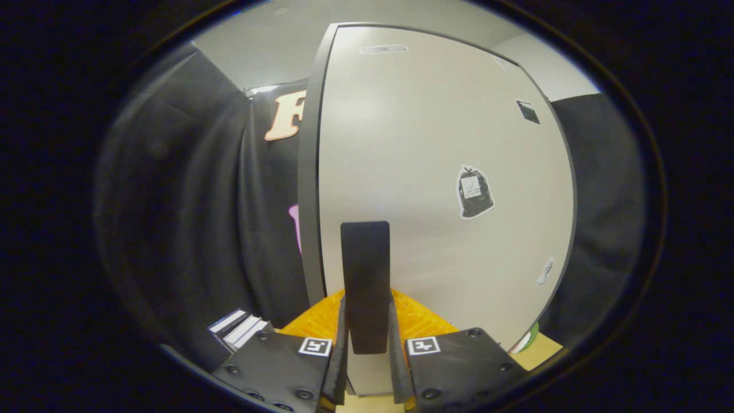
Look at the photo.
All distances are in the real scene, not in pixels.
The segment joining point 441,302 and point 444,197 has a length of 108 millimetres.
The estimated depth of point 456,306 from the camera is 148 millimetres.
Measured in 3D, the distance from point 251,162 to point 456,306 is 847 millimetres.
